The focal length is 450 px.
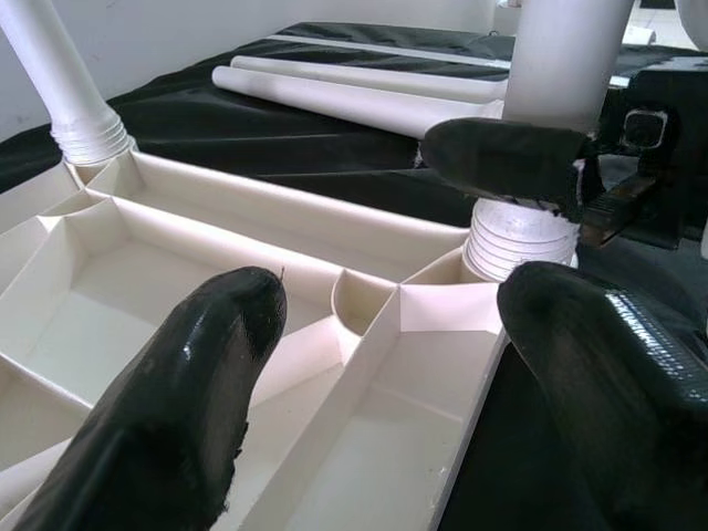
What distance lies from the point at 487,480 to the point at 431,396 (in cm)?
4.6

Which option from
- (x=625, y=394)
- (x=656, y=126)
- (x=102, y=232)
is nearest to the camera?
(x=625, y=394)

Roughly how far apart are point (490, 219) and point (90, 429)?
19.2cm

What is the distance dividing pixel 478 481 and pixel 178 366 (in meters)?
0.19

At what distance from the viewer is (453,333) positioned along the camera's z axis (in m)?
0.25

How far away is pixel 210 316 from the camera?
0.07 meters

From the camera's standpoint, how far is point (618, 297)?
0.238 ft

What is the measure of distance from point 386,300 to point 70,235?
9.15 inches

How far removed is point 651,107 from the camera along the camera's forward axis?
5.15 inches

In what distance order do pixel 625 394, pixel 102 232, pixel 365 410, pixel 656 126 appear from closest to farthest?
pixel 625 394 < pixel 656 126 < pixel 365 410 < pixel 102 232

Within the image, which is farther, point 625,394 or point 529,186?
point 529,186

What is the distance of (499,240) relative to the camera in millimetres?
217

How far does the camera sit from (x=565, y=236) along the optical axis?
0.21 meters

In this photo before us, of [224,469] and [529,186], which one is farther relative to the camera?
[529,186]

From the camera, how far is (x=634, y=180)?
0.448 ft

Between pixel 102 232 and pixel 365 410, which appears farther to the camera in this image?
pixel 102 232

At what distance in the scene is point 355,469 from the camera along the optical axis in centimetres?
20.7

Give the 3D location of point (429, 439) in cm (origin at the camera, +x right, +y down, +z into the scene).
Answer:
(3.5, 8.3, 21.5)

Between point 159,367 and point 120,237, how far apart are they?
0.32 m

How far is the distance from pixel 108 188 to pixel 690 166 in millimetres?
373

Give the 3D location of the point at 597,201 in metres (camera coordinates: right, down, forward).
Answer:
(0.075, -0.020, 0.138)

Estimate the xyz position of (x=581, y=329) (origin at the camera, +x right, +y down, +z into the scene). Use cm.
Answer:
(3.7, 1.0, 7.3)

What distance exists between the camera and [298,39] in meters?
0.87
